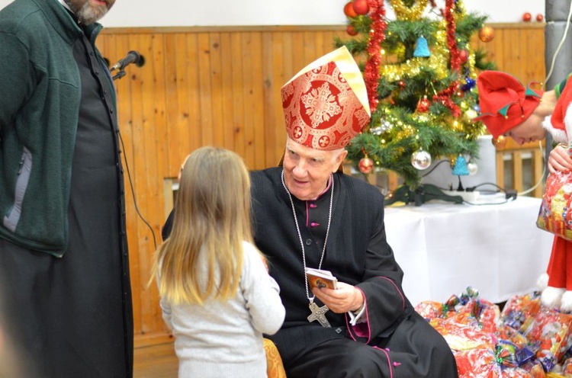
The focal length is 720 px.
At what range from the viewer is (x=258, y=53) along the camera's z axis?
172 inches

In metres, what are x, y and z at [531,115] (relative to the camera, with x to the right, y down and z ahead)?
(1.03, -0.31, 3.03)

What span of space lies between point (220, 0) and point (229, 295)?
272cm

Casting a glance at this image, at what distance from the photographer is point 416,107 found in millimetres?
3699

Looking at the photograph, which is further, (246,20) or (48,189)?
(246,20)

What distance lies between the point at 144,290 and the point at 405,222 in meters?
1.64

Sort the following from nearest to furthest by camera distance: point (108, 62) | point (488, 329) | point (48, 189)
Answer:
1. point (48, 189)
2. point (488, 329)
3. point (108, 62)

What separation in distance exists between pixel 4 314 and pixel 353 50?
7.30ft

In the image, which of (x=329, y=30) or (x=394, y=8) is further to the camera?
(x=329, y=30)

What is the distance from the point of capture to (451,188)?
12.8 feet

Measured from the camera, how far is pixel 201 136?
4285 mm

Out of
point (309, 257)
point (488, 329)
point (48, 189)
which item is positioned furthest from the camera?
point (488, 329)

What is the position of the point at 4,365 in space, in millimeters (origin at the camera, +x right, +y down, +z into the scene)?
(-849, 534, 2182)

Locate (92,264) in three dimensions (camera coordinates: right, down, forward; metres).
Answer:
(-0.61, 0.24, 2.27)

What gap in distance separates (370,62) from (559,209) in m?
1.26

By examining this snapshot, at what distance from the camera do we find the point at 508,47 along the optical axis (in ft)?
17.5

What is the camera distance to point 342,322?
2.53 metres

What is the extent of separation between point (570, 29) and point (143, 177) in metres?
2.51

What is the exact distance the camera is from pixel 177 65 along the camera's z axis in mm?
4176

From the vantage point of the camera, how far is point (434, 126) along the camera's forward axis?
3514 mm

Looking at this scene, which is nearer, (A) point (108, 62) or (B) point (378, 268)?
(B) point (378, 268)

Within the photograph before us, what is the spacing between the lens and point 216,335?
6.52 feet

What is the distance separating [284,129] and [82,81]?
2.31 m
